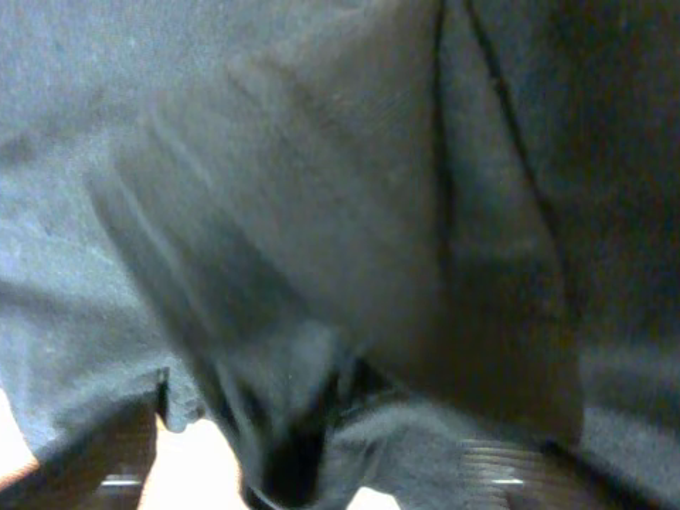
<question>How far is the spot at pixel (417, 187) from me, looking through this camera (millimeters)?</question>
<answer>Its depth is about 112 mm.</answer>
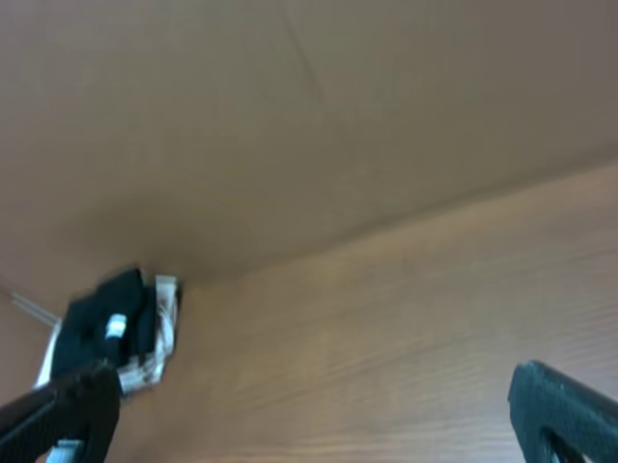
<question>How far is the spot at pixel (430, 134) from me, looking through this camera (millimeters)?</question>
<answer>Its depth is about 653 mm.</answer>
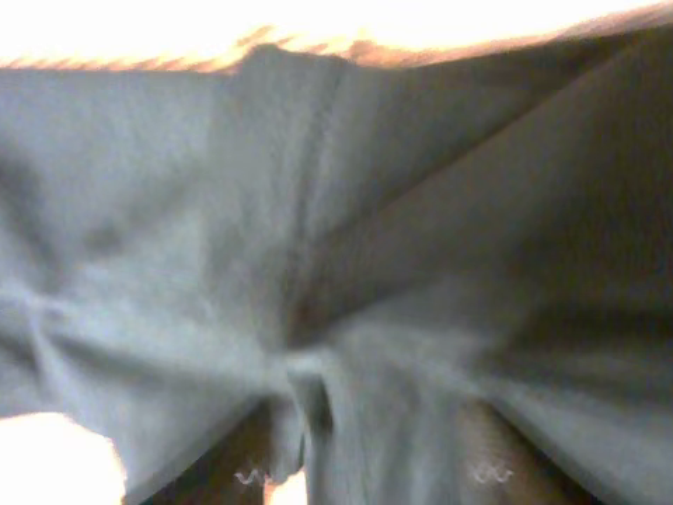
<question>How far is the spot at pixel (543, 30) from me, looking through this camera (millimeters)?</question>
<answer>Its depth is about 95 mm.</answer>
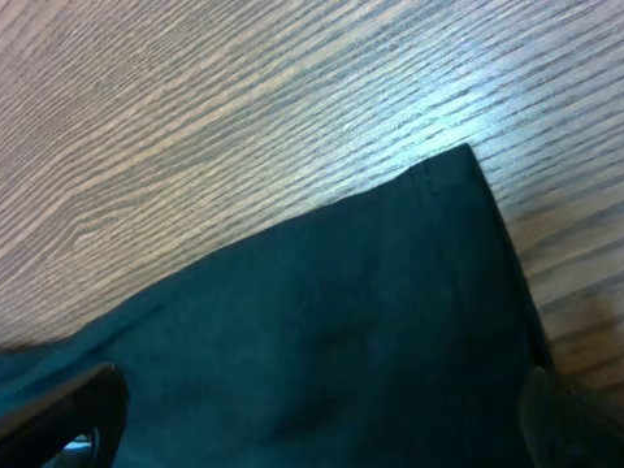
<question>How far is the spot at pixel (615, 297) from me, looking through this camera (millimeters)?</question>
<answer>Its depth is about 130 mm.</answer>
